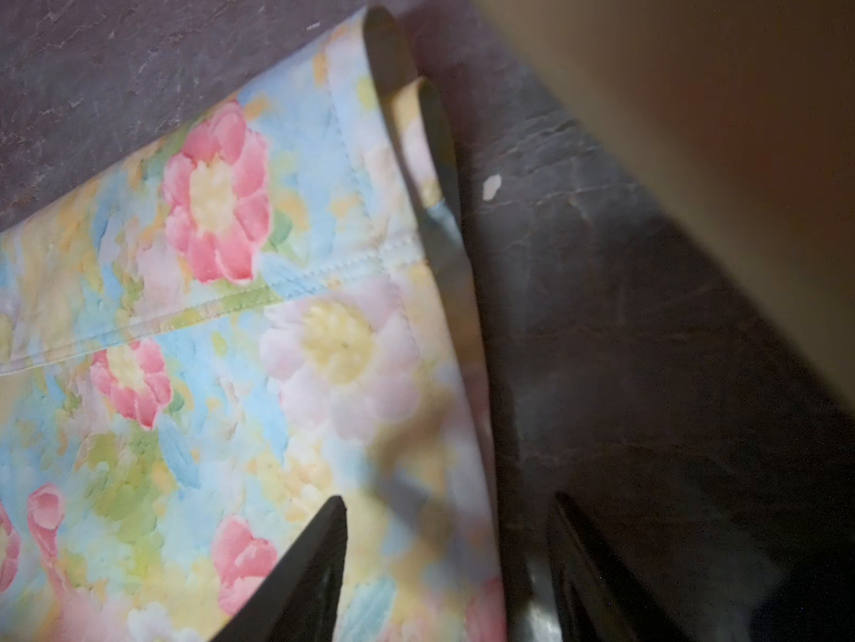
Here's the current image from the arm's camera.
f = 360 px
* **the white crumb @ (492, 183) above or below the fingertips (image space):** above
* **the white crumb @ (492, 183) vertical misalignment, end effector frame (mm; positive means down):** -71
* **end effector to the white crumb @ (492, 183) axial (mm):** 51
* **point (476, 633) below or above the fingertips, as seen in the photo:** below
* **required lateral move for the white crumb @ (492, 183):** right
